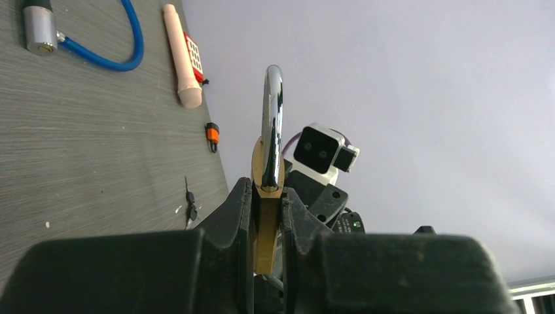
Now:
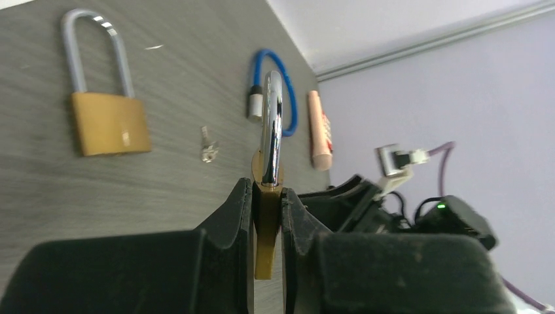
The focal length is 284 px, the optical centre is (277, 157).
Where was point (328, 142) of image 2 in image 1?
[197, 71]
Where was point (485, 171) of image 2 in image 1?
[360, 90]
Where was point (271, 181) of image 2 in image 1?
moved
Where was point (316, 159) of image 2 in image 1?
[182, 95]
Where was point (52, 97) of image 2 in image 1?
out of view
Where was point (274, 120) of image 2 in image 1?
moved
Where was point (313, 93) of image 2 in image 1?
[169, 7]
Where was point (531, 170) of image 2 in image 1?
[397, 85]
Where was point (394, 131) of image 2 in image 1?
[274, 52]
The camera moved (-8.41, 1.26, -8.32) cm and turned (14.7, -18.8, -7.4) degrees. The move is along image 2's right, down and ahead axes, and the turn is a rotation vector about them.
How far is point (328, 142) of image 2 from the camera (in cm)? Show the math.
Same point in image 1: (197, 71)
Lens distortion: small
Corrected for the turn = (197, 71) rotated by (-14.7, 18.8, 7.4) degrees = (300, 145)
Parallax in x = 300 - 328 = -28 px
Pixels from centre = 300 - 277 = 23 px
Depth = (focal length × move right - pixels from centre × move ahead) / parallax = (284 × (-8.41) - 23 × (-8.32)) / (-28) = (-2388.44 - (-191.36)) / (-28) = -2197.08 / (-28) = 78.5 cm
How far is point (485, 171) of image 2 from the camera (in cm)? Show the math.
Same point in image 1: (360, 90)
Lens distortion: small
Corrected for the turn = (360, 90) rotated by (-14.7, 18.8, 7.4) degrees = (478, 179)
Parallax in y = 179 - 171 = 8 px, too small to triangulate
Depth ≈ 74.2 cm
